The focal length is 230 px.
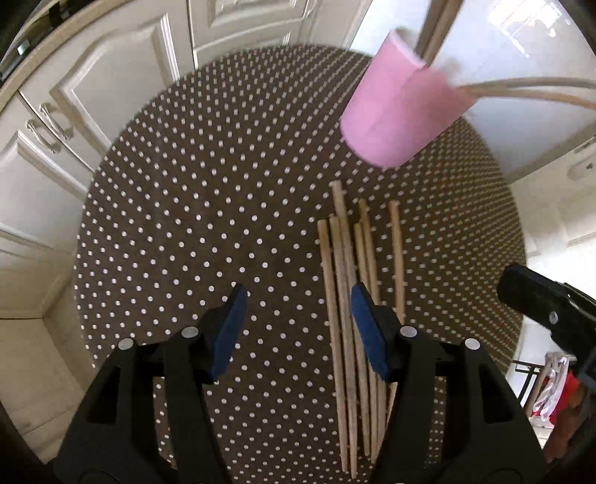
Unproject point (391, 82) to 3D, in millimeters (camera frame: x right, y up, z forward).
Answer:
(60, 97, 119)

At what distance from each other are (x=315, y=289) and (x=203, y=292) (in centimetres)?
7.8

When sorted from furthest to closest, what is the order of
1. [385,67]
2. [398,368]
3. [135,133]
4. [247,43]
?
[247,43] → [135,133] → [385,67] → [398,368]

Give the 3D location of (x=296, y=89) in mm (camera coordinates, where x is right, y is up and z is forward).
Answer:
(-3, 142, 201)

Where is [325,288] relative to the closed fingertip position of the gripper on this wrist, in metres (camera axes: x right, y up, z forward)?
(0.019, -0.007, 0.028)

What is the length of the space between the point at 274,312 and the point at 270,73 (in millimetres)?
230

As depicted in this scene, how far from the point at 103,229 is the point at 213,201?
99 mm

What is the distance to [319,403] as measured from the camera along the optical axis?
13.6 centimetres

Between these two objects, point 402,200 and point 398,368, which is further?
point 402,200

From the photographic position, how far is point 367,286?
0.161 meters

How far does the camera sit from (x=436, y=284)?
178mm

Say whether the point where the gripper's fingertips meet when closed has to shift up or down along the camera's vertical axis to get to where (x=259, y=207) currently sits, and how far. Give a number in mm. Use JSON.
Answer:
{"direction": "up", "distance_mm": 51}

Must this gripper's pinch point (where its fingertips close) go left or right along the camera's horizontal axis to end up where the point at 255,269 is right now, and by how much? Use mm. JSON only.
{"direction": "left", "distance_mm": 29}

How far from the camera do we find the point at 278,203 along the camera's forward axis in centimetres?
16.7

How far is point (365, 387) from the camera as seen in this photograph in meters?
0.141

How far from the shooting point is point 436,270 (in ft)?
0.594

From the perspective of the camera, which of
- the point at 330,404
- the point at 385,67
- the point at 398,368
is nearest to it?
the point at 398,368

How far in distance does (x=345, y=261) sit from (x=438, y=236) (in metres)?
0.105

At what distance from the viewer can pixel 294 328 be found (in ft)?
0.484

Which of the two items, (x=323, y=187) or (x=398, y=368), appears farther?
(x=323, y=187)

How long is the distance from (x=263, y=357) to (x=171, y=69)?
640 millimetres

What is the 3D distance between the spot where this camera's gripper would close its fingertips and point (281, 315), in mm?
32

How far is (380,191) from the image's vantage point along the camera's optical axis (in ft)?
0.617

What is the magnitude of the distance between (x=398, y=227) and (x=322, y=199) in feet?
0.227

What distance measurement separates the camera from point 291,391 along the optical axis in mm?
135

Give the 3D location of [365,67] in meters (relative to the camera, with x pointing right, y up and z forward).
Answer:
(0.086, 0.212, 0.236)
